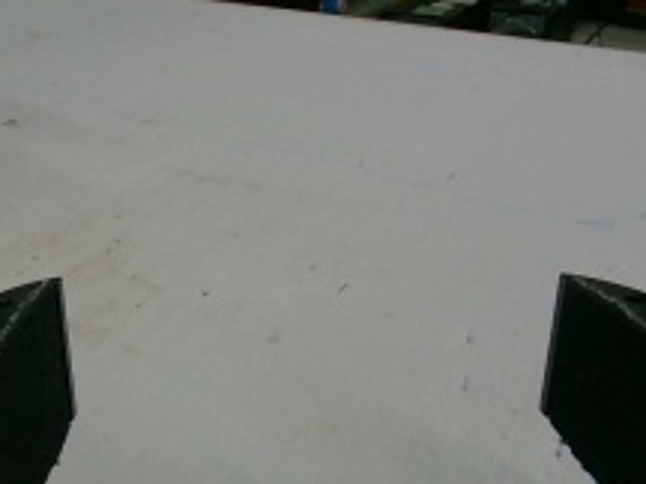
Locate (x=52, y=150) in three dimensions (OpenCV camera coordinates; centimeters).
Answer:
(-12.9, -4.4, 30.0)

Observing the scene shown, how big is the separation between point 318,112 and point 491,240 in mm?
133

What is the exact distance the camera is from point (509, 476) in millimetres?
152

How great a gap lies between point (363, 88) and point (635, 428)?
295mm

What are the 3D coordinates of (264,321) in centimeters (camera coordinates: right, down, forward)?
(-1.8, 2.4, 19.6)

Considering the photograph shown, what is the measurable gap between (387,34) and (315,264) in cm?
27.0

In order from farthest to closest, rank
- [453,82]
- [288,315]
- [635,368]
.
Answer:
[453,82]
[288,315]
[635,368]

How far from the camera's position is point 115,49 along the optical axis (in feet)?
1.428

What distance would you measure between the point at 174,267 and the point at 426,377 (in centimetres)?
9.3

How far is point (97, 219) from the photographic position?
24.7 centimetres

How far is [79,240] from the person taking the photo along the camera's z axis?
23.3 cm

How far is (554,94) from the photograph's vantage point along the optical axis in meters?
0.348

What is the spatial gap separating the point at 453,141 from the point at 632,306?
218 mm

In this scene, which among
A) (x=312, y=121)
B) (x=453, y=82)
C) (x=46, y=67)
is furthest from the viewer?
(x=46, y=67)

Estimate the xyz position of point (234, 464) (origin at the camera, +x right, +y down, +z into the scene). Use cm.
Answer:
(-2.1, 5.3, 15.1)

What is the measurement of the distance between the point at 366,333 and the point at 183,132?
0.167 m

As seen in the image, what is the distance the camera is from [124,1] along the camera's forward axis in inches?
21.65

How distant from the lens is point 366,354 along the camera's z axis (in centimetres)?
18.6

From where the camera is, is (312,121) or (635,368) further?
(312,121)

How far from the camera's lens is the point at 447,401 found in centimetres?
17.1

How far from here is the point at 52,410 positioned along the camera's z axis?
87mm

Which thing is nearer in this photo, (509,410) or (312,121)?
(509,410)

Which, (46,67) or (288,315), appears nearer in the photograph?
(288,315)
